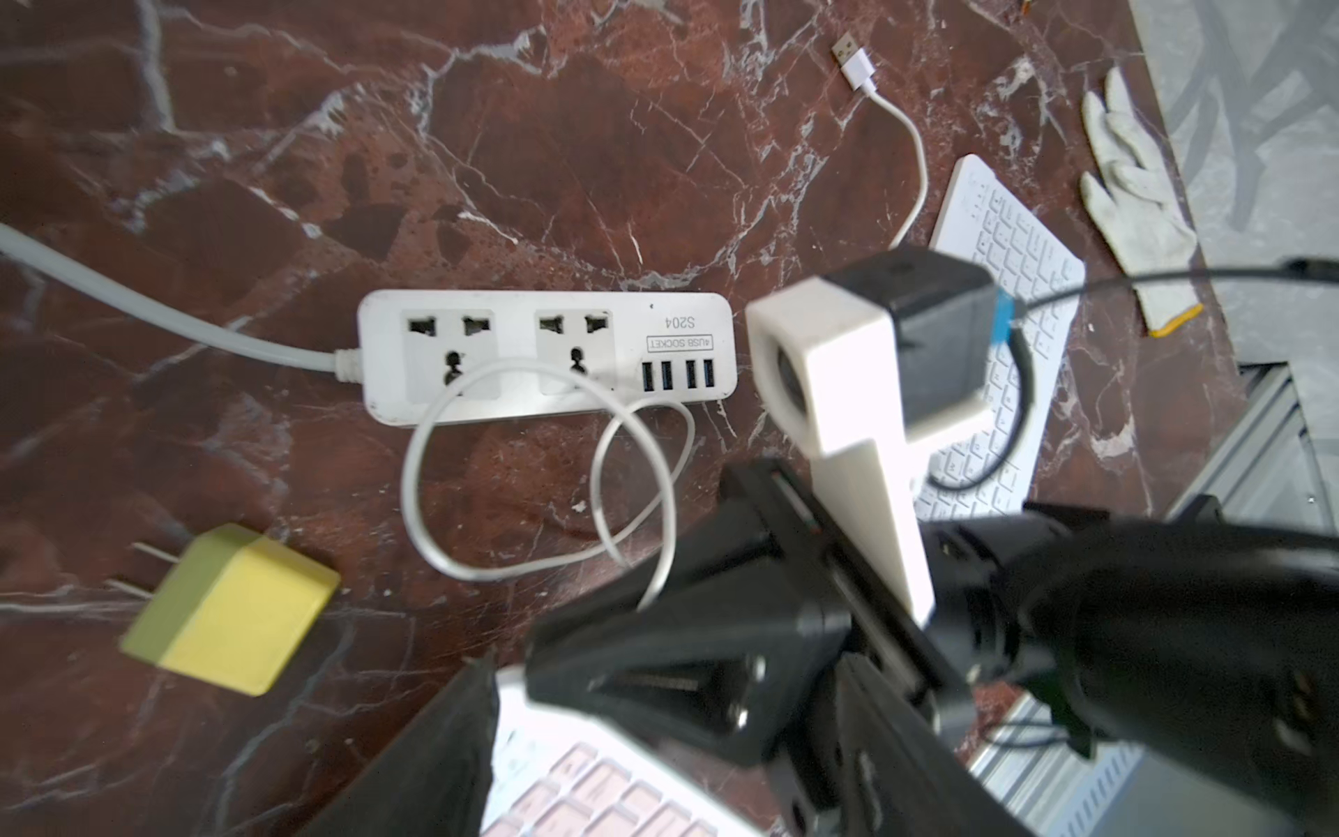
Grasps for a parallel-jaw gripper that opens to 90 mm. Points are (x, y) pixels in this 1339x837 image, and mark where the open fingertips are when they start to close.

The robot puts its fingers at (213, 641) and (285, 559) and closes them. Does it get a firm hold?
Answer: No

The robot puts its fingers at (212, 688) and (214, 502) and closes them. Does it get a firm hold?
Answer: Yes

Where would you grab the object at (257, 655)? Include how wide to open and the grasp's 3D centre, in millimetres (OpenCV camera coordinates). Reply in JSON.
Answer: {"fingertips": [[157, 557], [344, 636]], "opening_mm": 68, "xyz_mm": [-158, 66, 180]}

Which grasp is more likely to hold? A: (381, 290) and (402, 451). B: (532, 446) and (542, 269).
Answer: B

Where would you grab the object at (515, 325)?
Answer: [[550, 282], [566, 431]]

